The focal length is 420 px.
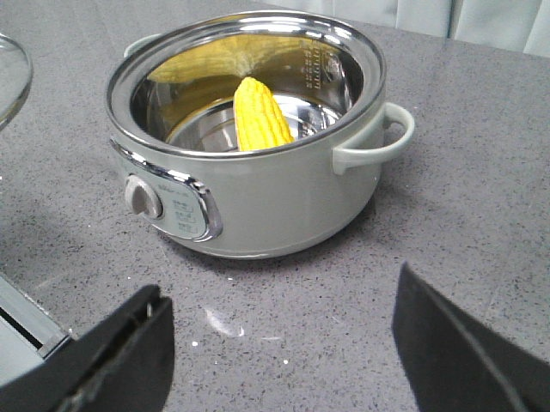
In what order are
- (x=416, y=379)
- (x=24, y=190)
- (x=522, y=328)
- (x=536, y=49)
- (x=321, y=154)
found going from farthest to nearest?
(x=536, y=49), (x=24, y=190), (x=522, y=328), (x=321, y=154), (x=416, y=379)

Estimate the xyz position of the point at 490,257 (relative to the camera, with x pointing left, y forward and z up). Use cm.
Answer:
(-18.9, 37.0, -5.3)

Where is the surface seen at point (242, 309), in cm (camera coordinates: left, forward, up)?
(2.5, 35.4, -9.5)

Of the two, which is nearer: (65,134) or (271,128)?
(271,128)

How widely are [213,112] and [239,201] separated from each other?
195mm

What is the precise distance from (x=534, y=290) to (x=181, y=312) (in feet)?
0.947

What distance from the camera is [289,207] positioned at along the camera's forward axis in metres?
0.321

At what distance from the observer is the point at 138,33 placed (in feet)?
2.528

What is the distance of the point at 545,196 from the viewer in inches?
16.30

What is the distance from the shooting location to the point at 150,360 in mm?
100

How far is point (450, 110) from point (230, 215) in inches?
13.67

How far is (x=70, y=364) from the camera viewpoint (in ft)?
0.250

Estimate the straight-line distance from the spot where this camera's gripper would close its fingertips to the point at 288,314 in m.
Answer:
0.240

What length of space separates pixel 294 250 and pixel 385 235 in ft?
0.311

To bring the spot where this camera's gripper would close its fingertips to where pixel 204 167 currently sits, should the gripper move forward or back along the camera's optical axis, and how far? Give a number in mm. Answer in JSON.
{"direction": "forward", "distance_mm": 176}

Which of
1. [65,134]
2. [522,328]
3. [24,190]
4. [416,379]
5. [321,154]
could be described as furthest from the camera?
[65,134]

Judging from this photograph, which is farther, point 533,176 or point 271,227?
point 533,176

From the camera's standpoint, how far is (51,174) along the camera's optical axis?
0.503 metres

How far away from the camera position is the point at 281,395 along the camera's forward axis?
303 mm

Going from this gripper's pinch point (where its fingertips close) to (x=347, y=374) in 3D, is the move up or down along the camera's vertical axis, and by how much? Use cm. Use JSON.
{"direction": "down", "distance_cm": 9.8}

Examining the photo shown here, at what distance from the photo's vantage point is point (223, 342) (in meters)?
0.334

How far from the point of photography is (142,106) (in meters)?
0.388

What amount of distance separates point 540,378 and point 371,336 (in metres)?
0.275

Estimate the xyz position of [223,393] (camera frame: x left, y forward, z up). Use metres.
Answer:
(0.036, 0.308, -0.143)

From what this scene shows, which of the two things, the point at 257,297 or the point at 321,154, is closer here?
the point at 321,154

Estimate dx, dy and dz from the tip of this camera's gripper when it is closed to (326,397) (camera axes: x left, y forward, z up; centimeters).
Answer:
(-3.5, 18.3, -11.0)

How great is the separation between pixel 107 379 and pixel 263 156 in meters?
0.217
